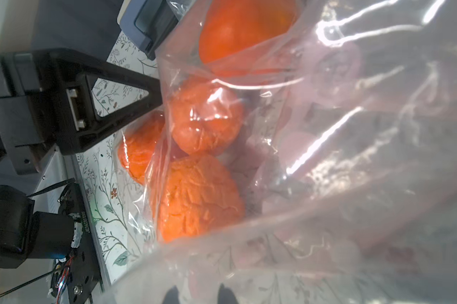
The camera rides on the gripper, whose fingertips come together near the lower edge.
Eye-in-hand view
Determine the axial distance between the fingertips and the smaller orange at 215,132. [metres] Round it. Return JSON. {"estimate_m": 0.09}
